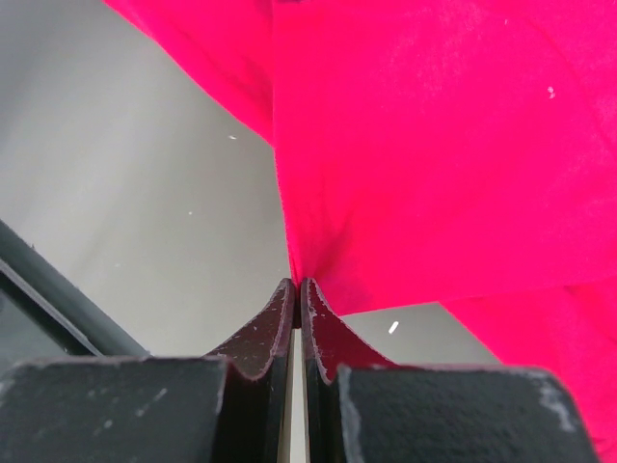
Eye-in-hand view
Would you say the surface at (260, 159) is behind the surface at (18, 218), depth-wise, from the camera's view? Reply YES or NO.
NO
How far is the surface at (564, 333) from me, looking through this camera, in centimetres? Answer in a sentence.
The camera is separated from the surface at (564, 333) by 19.4cm.
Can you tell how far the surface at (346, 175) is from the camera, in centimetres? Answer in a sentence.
Along the camera's viewing axis, the surface at (346, 175) is 18.6cm out.
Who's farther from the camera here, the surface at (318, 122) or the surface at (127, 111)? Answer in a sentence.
In this photo, of the surface at (318, 122) and the surface at (127, 111), the more distant one is the surface at (127, 111).
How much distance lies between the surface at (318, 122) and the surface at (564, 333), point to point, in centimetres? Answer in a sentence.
distance from the surface at (318, 122) to the surface at (564, 333) is roughly 16.6cm
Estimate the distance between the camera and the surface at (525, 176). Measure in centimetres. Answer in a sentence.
The surface at (525, 176) sits 18.2cm from the camera.
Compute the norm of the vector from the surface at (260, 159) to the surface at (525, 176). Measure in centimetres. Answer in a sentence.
A string stretched from the surface at (260, 159) to the surface at (525, 176) would measure 13.8cm.
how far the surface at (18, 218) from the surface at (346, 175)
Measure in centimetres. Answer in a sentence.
Taking depth into account, the surface at (18, 218) and the surface at (346, 175) are 22.3cm apart.
